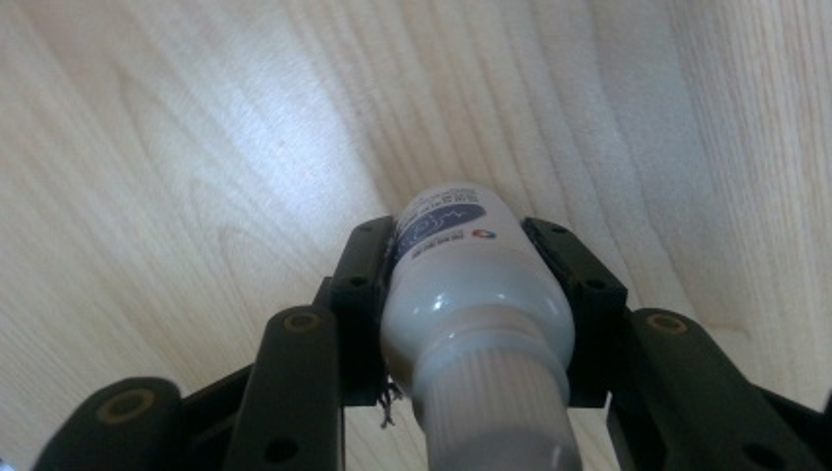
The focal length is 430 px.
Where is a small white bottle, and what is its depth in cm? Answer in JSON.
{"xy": [471, 295], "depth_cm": 6.8}
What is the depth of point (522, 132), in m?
0.115
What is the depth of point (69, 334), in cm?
13.6
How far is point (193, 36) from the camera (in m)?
0.106
